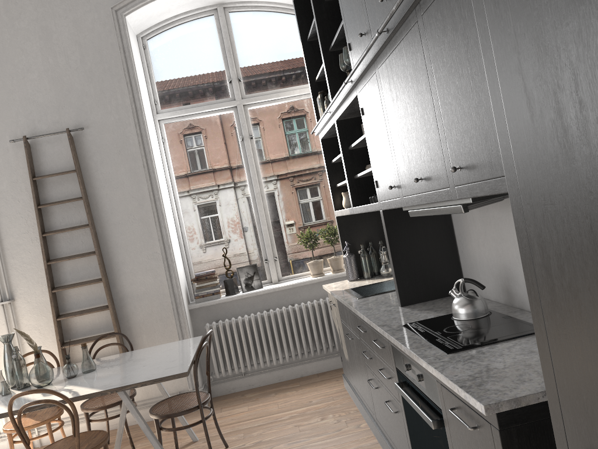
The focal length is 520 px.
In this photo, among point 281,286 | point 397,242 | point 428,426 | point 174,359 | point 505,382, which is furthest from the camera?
point 281,286

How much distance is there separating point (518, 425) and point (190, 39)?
496 cm

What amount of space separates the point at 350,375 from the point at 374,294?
1036mm

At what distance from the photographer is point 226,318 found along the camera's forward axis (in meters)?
5.19

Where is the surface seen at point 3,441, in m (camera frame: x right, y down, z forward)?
(-2.68, 1.92, 4.70)

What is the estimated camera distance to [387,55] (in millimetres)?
2398

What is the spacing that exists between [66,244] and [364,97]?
3.23 meters

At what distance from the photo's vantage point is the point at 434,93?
76.9 inches

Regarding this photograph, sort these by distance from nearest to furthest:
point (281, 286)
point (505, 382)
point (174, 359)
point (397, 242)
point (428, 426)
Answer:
point (505, 382), point (428, 426), point (397, 242), point (174, 359), point (281, 286)

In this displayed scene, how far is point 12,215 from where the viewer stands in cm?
472

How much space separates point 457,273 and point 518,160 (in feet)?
6.83

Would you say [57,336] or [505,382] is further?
[57,336]

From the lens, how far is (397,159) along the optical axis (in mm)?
2549

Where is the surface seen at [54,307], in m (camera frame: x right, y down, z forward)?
(-2.20, 0.70, 4.67)

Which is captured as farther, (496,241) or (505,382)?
(496,241)

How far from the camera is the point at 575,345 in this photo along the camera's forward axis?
1.03 metres

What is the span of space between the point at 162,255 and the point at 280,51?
2.46 metres

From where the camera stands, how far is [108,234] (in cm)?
481

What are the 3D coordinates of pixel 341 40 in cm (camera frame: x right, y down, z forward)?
(30, -131, 361)

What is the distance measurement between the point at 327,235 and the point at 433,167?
327 centimetres

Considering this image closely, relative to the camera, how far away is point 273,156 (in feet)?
17.9

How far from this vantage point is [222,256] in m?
5.26

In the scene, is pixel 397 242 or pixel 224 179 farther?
pixel 224 179
